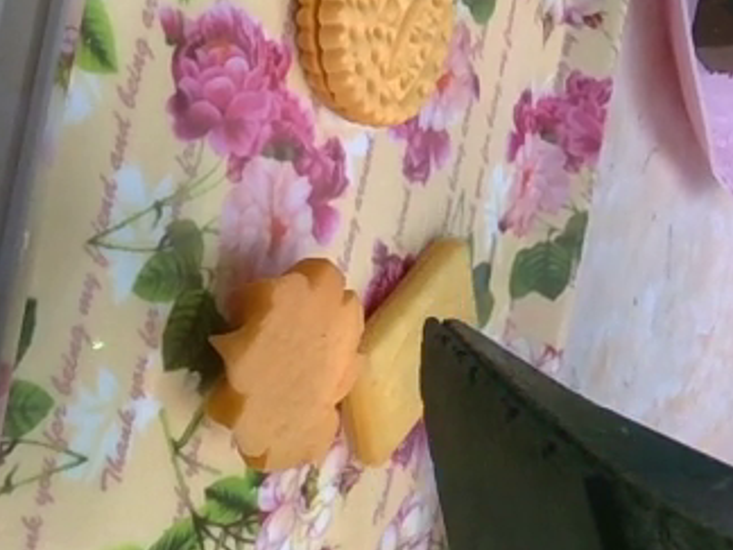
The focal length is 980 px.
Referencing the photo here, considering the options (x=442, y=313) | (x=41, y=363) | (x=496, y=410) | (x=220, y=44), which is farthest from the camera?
(x=442, y=313)

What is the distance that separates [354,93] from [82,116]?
0.07 meters

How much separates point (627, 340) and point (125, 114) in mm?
295

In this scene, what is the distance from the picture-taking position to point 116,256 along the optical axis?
0.565 ft

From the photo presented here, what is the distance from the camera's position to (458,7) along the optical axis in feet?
0.84

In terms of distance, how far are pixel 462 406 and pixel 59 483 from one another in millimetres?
79

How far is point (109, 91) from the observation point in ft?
0.54

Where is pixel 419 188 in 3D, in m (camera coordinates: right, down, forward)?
(0.012, -0.022, 0.256)

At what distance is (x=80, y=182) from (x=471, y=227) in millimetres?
141

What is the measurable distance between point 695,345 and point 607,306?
0.13m

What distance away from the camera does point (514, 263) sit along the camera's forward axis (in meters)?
0.31

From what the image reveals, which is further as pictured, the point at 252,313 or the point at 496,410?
the point at 252,313

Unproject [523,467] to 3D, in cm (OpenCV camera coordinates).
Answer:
(1.6, 2.0, 11.0)

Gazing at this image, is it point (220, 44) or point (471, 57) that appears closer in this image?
point (220, 44)

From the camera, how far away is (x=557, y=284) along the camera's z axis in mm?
320

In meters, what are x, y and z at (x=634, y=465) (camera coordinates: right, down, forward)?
(0.024, 0.017, 0.097)

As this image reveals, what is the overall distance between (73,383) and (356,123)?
87mm

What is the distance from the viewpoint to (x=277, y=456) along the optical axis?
7.97 inches

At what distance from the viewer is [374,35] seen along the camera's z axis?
209mm

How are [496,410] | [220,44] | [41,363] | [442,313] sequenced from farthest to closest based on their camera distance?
1. [442,313]
2. [220,44]
3. [41,363]
4. [496,410]

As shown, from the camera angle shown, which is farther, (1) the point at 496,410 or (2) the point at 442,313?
(2) the point at 442,313

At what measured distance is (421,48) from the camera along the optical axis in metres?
0.22

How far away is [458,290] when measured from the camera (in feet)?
0.86
